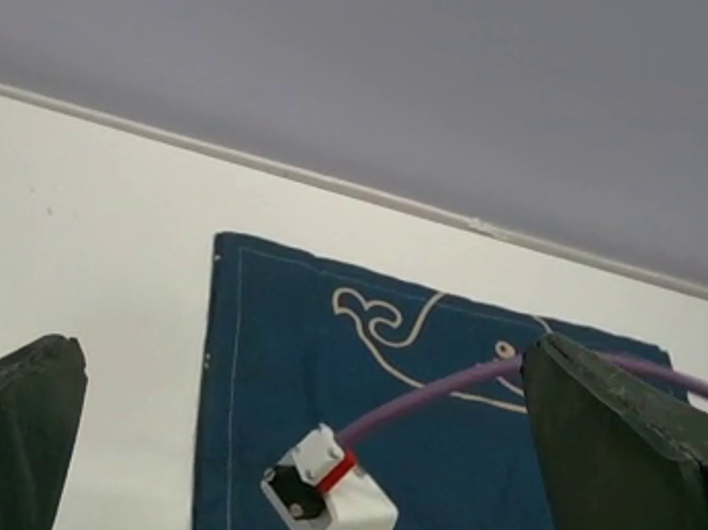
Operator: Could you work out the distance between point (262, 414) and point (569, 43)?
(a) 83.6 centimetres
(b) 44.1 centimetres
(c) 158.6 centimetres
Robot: (b)
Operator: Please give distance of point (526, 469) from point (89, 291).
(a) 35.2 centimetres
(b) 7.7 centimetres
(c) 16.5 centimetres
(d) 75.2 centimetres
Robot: (a)
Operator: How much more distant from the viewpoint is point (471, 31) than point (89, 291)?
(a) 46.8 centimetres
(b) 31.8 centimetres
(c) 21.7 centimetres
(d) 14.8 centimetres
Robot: (d)
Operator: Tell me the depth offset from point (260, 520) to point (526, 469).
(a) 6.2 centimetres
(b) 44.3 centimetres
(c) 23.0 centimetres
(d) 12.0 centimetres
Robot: (d)
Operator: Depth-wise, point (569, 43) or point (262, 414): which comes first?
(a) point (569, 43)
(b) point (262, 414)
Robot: (b)
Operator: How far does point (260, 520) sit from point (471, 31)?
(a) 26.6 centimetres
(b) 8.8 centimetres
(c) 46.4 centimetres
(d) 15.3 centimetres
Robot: (c)
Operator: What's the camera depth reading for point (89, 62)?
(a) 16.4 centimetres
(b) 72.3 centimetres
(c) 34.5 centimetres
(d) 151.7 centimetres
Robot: (b)
